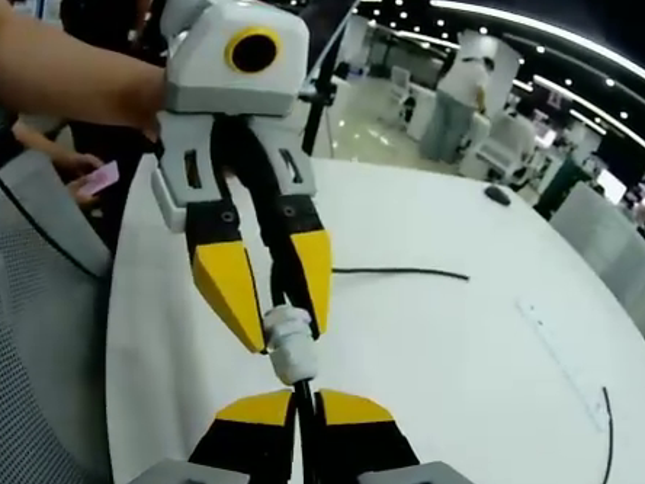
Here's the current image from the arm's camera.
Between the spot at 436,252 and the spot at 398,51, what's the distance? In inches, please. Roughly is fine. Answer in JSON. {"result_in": 237}
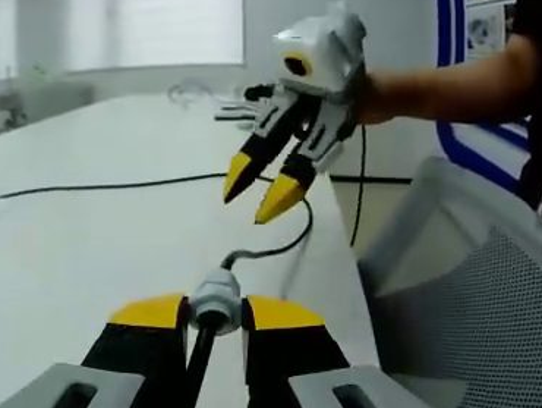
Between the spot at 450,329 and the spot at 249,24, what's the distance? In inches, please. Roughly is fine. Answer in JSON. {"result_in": 98}
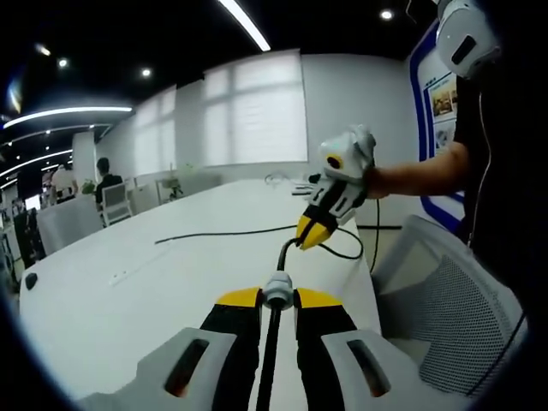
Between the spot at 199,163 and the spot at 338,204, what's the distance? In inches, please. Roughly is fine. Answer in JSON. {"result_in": 125}
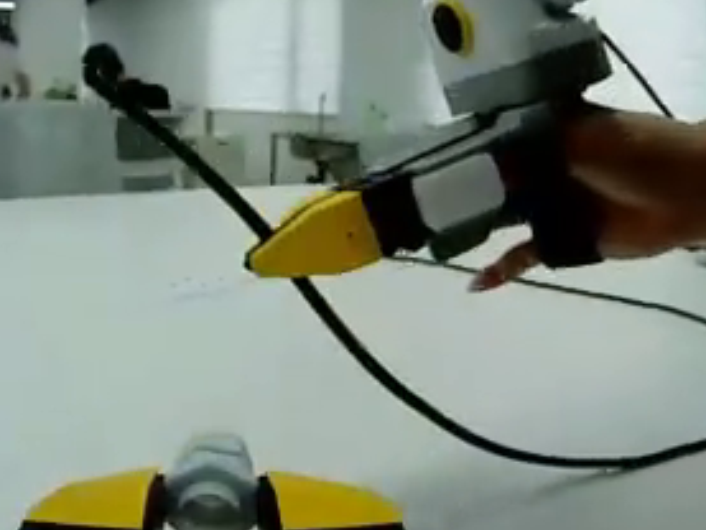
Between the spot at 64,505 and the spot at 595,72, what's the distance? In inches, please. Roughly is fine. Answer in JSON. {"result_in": 9}
